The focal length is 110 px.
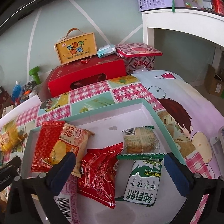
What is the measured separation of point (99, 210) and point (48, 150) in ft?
0.433

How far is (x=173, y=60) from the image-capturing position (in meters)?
0.729

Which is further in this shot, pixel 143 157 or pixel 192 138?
pixel 192 138

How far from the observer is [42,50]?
44.8 centimetres

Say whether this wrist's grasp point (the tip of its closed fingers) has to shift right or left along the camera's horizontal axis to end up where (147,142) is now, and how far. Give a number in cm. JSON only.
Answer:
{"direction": "right", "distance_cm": 4.4}

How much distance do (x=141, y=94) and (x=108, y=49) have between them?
31.9 cm

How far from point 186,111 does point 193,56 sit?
1.010 m

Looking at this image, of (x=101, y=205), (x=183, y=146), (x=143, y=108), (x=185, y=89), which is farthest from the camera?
(x=185, y=89)

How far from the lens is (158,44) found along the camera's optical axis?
61.0 cm

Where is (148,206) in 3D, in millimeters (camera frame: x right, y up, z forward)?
(48, -126, 94)

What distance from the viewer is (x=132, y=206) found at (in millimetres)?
104

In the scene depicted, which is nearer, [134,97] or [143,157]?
[143,157]

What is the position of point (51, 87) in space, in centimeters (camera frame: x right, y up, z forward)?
(-25.2, 10.5, 38.0)

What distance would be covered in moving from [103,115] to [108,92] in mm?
91

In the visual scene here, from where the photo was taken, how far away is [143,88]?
0.969ft

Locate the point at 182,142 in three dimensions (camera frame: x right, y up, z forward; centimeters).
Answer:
(12.9, -5.4, 15.8)

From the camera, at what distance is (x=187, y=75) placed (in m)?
0.880

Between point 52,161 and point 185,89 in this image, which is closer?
point 52,161

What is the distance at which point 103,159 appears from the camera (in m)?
0.136

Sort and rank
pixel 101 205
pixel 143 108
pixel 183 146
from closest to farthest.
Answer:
pixel 101 205 → pixel 183 146 → pixel 143 108

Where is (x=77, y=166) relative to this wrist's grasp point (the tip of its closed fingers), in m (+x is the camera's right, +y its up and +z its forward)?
(-0.060, -0.028, 0.006)

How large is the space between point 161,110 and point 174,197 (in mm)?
180

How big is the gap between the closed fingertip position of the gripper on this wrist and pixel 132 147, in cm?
2.9

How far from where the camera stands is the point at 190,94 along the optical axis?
24.8 centimetres

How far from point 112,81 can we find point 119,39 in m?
0.428

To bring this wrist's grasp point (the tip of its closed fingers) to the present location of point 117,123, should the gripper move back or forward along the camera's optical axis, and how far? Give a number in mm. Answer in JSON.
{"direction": "forward", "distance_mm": 94}

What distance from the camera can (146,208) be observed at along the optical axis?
3.83 inches
